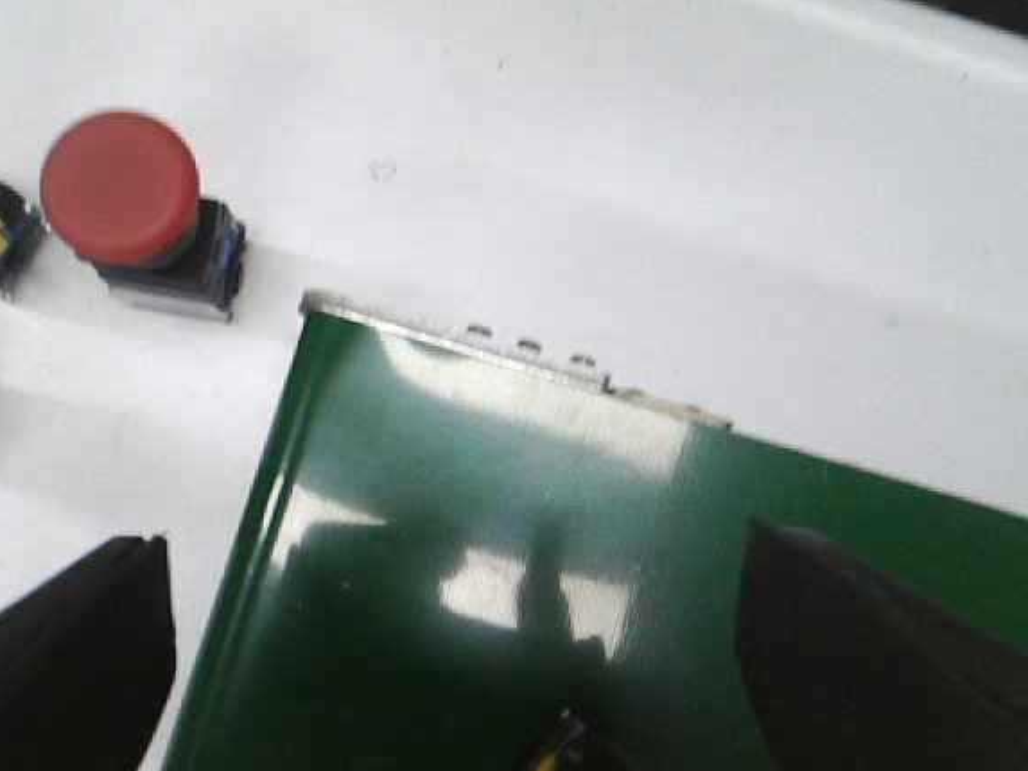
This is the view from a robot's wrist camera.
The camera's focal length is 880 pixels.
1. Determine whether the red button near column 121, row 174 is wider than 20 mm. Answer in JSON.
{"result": true}
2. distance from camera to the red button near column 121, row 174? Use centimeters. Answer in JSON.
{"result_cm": 21.7}
